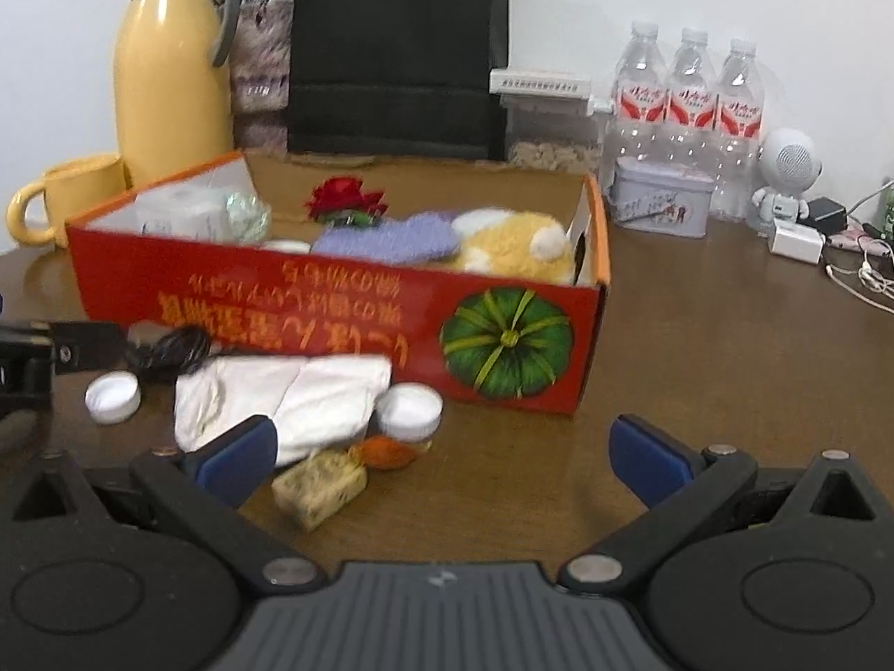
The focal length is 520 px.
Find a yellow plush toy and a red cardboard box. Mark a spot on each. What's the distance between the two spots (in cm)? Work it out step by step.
Yellow plush toy: at (510, 244), depth ≈ 28.9 cm
Red cardboard box: at (514, 342), depth ≈ 22.8 cm
Offset in the image plane ≈ 4.9 cm
Depth offset = 28.9 - 22.8 = 6.1 cm
Total distance = √(offset in the image plane² + depth offset²) = √(4.9² + 6.1²) = 7.8 cm
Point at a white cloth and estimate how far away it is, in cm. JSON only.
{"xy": [320, 402], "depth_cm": 20.8}
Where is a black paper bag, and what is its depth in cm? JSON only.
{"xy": [401, 15], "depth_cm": 52.1}
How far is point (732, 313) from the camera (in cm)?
34.8
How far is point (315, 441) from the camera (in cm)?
19.3
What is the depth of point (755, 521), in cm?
7.8
